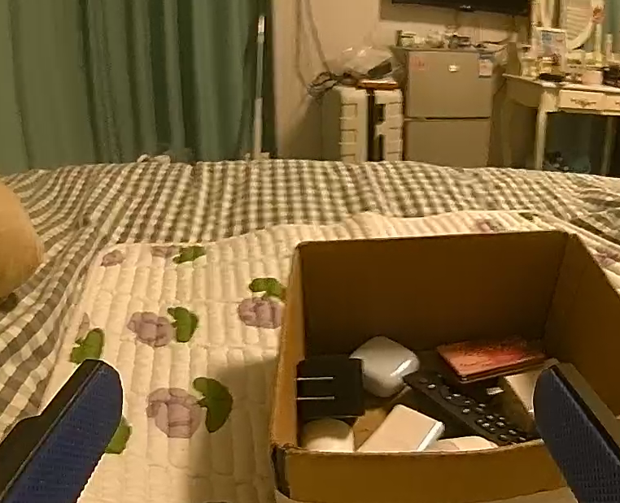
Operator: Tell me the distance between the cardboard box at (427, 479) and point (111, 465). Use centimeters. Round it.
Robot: about 18 centimeters
